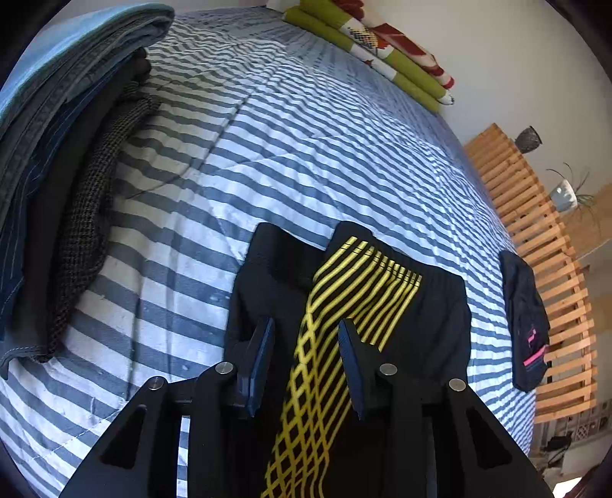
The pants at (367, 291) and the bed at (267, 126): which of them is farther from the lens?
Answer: The bed
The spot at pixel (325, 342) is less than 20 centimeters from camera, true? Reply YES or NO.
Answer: YES
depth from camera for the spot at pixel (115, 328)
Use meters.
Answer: 0.083 meters
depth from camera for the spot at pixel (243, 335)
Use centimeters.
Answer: 11.4 centimeters
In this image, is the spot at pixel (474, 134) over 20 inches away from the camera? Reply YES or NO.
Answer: YES
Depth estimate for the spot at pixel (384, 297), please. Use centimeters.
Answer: 14.4 centimeters
